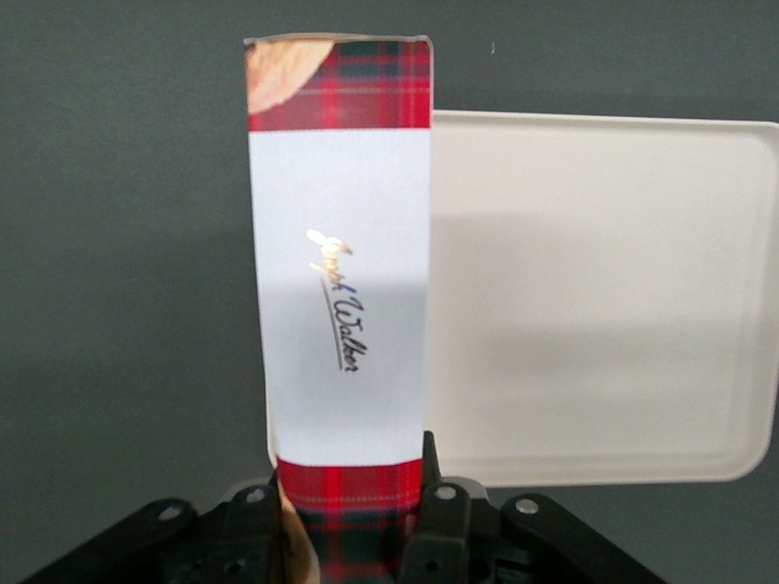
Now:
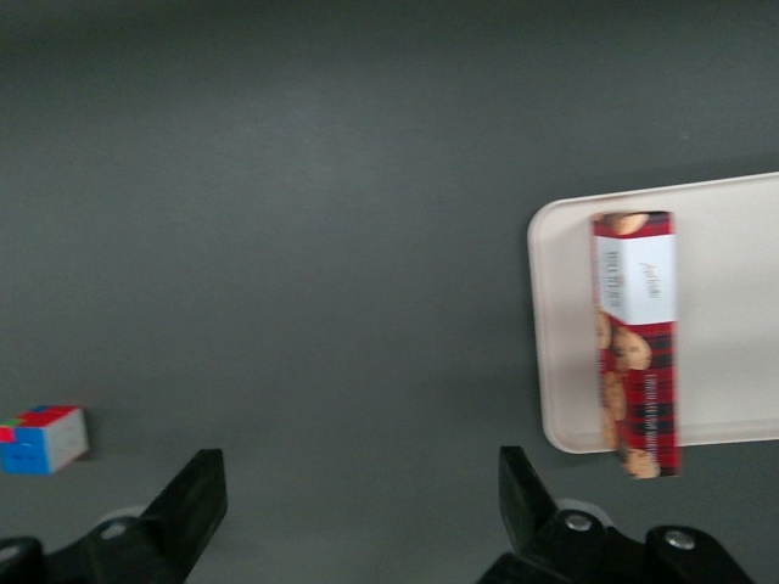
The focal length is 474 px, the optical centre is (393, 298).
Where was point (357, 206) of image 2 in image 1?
[51, 84]
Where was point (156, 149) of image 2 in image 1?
out of view
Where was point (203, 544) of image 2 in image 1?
on the gripper
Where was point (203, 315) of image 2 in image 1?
out of view
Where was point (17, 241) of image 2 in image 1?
out of view
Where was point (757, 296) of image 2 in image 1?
[590, 280]
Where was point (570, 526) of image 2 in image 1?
on the gripper
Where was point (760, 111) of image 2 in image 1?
[607, 41]
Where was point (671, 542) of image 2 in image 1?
on the gripper
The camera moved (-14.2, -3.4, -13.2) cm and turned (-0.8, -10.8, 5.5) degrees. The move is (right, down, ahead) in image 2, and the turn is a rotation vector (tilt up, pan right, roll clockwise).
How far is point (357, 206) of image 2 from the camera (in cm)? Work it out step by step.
Match in image 1: (51, 84)
Lens distortion: small
With the camera's turn undone = (51, 84) rotated by (0.8, 10.8, -5.5) degrees = (154, 126)
Parallax in x = 154 - 357 = -203 px
Pixels from centre = 154 - 393 = -239 px
Depth = (focal length × move right - pixels from centre × move ahead) / parallax = (474 × (-14.2) - (-239) × (-13.2)) / (-203) = (-6730.8 - 3154.8) / (-203) = -9885.6 / (-203) = 48.7 cm
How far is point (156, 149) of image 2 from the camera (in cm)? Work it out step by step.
Match in image 1: out of view, so can't triangulate
Depth ≈ 48.8 cm
